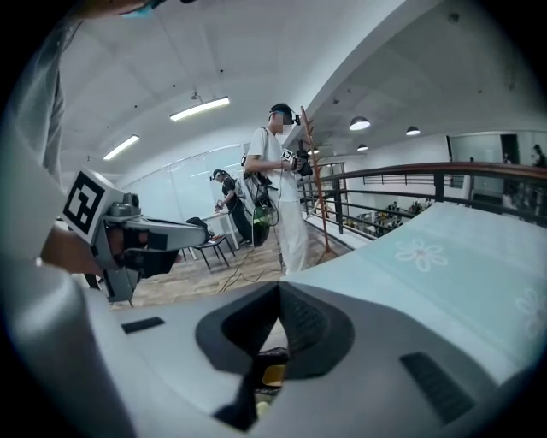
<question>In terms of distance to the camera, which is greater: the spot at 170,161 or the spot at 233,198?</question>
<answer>the spot at 170,161</answer>
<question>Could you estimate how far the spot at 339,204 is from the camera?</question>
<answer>1.76 m</answer>
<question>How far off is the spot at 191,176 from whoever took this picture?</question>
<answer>2.99 m</answer>
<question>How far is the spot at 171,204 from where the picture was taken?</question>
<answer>2.92 m</answer>
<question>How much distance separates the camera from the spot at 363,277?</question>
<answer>0.23 m</answer>
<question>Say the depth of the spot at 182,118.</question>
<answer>2.38 m</answer>
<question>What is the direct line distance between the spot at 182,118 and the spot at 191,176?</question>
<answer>1.61 m</answer>
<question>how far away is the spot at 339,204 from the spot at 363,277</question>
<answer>1.71 m</answer>
